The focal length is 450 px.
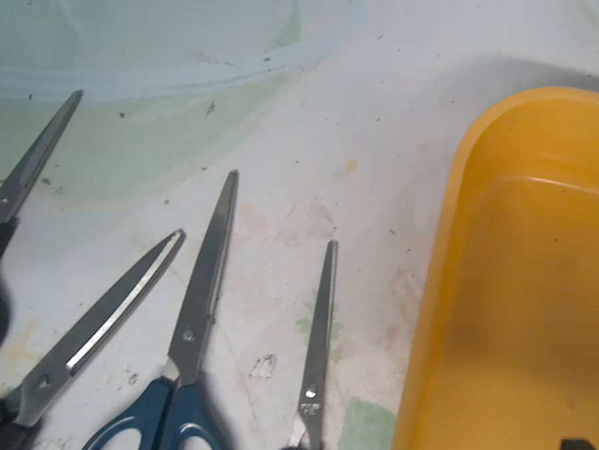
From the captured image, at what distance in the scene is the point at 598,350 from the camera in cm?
20.1

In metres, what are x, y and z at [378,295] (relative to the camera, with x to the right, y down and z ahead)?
(0.043, 0.034, 0.234)

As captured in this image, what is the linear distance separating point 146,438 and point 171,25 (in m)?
0.212

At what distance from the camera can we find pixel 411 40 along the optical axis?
0.878ft

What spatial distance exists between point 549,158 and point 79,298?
0.249 metres

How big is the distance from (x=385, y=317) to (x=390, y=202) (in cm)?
5.8

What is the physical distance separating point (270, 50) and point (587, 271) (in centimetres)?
21.9

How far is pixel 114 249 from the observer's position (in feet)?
0.875

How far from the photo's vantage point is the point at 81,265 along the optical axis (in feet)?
0.878

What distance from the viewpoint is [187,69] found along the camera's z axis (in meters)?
0.287

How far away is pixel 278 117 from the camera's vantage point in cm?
26.9

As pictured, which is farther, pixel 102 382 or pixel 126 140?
pixel 126 140

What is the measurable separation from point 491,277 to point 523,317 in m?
0.025

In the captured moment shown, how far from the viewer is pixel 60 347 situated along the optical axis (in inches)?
10.05

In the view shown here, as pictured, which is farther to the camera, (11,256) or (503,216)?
(11,256)

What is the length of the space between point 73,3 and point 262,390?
24.4 cm

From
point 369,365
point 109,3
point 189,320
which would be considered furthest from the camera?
point 109,3

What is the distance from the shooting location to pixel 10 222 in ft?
0.917

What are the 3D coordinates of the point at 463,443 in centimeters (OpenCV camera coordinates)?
(7.8, 9.7, 20.6)

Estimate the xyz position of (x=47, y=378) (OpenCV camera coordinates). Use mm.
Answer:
(-110, 65, 251)

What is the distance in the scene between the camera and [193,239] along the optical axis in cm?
26.0

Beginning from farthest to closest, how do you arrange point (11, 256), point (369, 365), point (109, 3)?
point (109, 3) → point (11, 256) → point (369, 365)
